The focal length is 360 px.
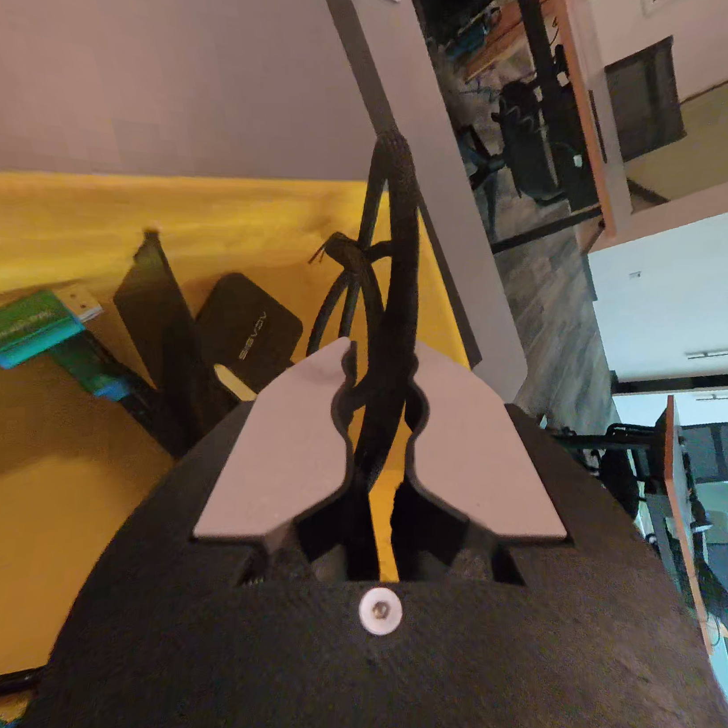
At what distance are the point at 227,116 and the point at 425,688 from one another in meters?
0.315

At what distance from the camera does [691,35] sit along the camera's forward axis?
14.247ft

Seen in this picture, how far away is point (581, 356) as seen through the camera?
3.525 meters

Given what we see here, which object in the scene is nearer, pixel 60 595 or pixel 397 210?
pixel 397 210

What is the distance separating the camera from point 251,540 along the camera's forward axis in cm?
6.4

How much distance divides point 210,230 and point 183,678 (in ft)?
0.502

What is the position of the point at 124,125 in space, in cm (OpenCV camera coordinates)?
(-13.3, -13.4, 20.7)

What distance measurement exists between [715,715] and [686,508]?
2.448 meters

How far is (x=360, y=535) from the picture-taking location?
12.6 cm

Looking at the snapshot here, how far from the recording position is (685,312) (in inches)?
142.23

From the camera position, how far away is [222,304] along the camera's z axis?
0.710ft

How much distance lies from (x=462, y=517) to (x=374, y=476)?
5.4 centimetres

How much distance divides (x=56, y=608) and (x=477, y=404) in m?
0.199

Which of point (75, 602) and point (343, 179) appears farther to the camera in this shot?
point (343, 179)

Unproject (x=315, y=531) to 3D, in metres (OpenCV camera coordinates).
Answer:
(-0.009, 0.032, 0.070)

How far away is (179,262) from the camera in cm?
17.6

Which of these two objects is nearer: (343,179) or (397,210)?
(397,210)

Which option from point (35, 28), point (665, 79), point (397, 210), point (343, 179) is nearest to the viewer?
point (397, 210)

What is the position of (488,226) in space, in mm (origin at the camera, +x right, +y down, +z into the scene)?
(805, -887, 2256)

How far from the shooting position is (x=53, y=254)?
0.396ft

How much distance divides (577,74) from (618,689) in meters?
1.661

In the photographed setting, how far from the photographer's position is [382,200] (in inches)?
8.29

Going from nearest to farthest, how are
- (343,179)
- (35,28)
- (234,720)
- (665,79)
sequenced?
(234,720) < (35,28) < (343,179) < (665,79)
